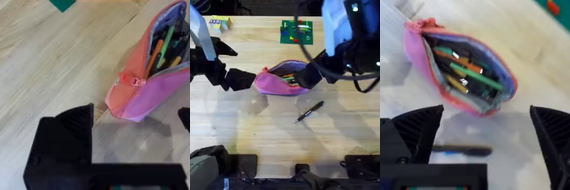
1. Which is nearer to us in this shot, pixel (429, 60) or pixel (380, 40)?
pixel (429, 60)
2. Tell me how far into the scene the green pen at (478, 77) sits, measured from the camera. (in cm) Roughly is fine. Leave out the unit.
35
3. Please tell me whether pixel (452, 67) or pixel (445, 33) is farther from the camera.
pixel (452, 67)
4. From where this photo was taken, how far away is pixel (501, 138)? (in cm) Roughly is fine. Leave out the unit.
38
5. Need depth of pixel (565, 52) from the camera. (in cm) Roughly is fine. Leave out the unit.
40
